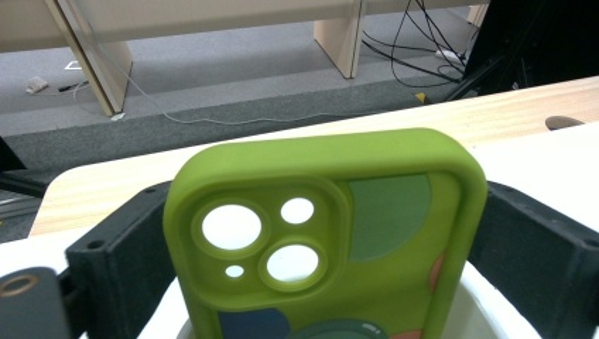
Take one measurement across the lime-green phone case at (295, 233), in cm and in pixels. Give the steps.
Actual size ≈ 6.9 cm
Endpoints: (165, 233), (473, 233)
Size in pixels = 473 - 165 = 308 px
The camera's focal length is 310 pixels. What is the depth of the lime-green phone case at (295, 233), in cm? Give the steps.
Depth = focal length × actual size / size in pixels = 310 × 6.9 / 308 = 6.9 cm
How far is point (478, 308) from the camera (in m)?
0.084
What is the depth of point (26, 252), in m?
0.218
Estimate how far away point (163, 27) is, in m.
1.276
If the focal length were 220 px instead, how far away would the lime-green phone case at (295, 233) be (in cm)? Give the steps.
Depth = focal length × actual size / size in pixels = 220 × 6.9 / 308 = 4.9 cm
